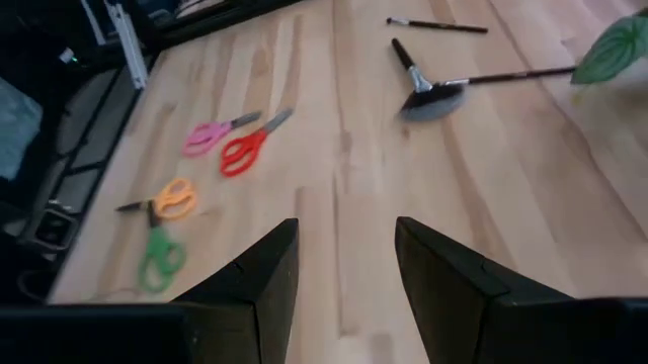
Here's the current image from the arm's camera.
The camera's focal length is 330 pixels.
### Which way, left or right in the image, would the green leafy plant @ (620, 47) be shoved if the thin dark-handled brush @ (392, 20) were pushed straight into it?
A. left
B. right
B. right

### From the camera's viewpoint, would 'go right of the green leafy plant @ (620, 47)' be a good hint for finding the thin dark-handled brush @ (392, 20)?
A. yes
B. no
B. no

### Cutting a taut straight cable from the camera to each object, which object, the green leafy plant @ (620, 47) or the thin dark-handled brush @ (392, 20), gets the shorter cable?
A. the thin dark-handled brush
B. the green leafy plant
B. the green leafy plant

